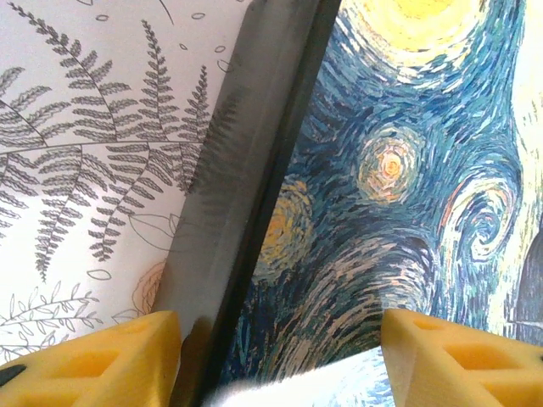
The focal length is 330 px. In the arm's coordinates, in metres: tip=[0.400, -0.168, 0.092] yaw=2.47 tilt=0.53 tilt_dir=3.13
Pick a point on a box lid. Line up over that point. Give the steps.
Box lid: at (408, 170)
Where the gripper would land: (280, 324)
Gap right in the image: about 0.031 m
Gap up in the image: about 0.043 m
Image right, in the arm's axes = (cos(yaw), sin(yaw)) = (cos(2.47), sin(2.47)) = (-0.783, 0.622)
Image up, in the arm's axes = (-sin(yaw), cos(yaw)) = (-0.622, -0.783)
Move = gap right * image right + gap up * image up = 0.031 * (-0.783, 0.622) + 0.043 * (-0.622, -0.783) = (-0.051, -0.014) m
Target = tip + move = (0.400, -0.168) + (-0.051, -0.014) = (0.349, -0.182) m
Distance to move = sqrt((-0.051)^2 + (-0.014)^2) = 0.053 m
Lined up already (within 0.02 m)? 0.053 >= 0.02, so no
